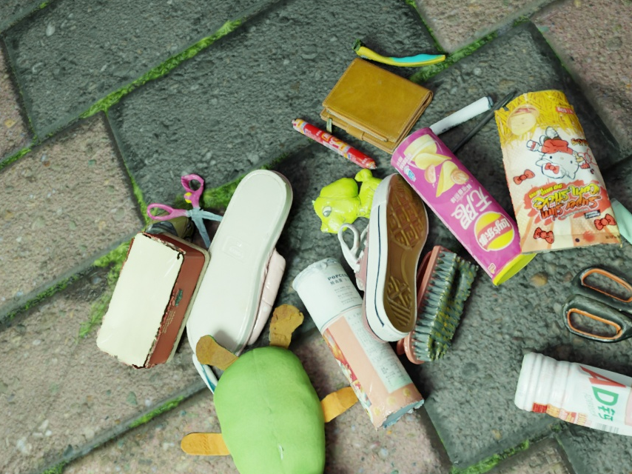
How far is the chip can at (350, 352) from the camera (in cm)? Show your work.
Edges: (308, 265), (401, 417)
Physical size parallel to the image plane ≈ 22.2 cm
Size in the image = √((401 − 308)² + (417 − 265)²) = 178 px
Focal length ≈ 680 px
Distance = focal length × physical size / size in the image = 680 × 22.2 / 178 = 84.8 cm
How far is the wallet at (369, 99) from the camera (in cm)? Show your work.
Edges: (333, 86), (415, 123)
Physical size parallel to the image plane ≈ 12.5 cm
Size in the image = √((415 − 333)² + (123 − 86)²) = 90 px
Distance = focal length × physical size / size in the image = 680 × 12.5 / 90 = 94.4 cm
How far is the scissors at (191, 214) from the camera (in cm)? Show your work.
Edges: (146, 209), (211, 242)
Physical size parallel to the image plane ≈ 10.4 cm
Size in the image = √((211 − 146)² + (242 − 209)²) = 73 px
Distance = focal length × physical size / size in the image = 680 × 10.4 / 73 = 96.9 cm
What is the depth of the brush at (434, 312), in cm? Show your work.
Edges: (454, 252), (418, 364)
Physical size parallel to the image plane ≈ 14.6 cm
Size in the image = √((454 − 418)² + (364 − 252)²) = 118 px
Distance = focal length × physical size / size in the image = 680 × 14.6 / 118 = 84.1 cm
